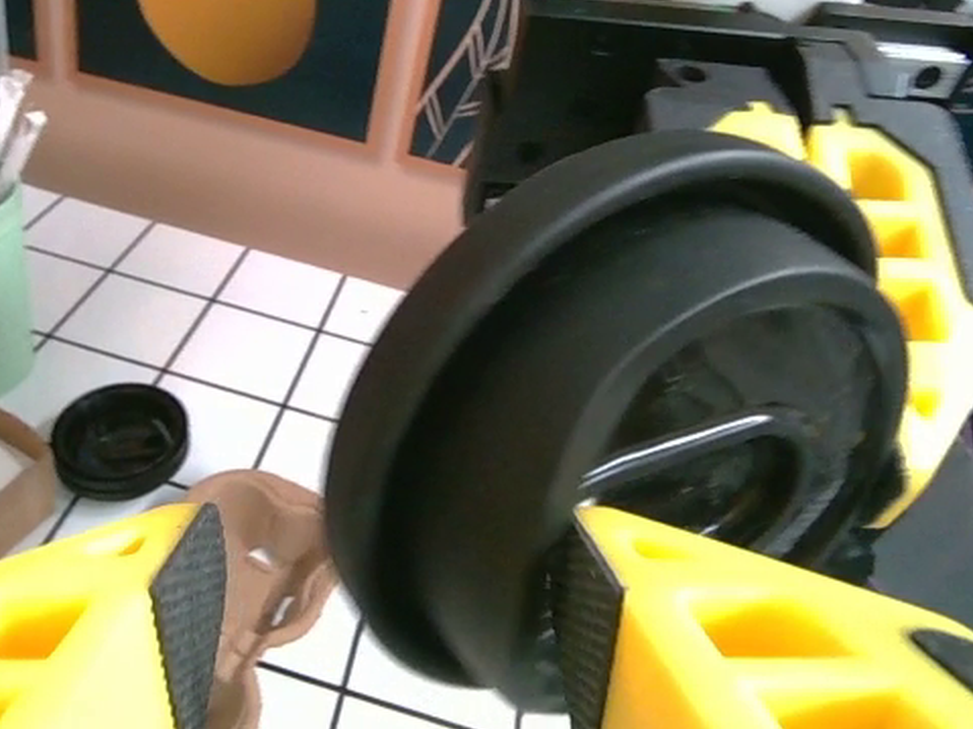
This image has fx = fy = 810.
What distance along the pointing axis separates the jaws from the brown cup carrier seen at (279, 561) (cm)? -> About 29.8 cm
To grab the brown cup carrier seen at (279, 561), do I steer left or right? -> Left
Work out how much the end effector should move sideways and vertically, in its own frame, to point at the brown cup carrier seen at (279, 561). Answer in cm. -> Left 6.4 cm; down 33.0 cm
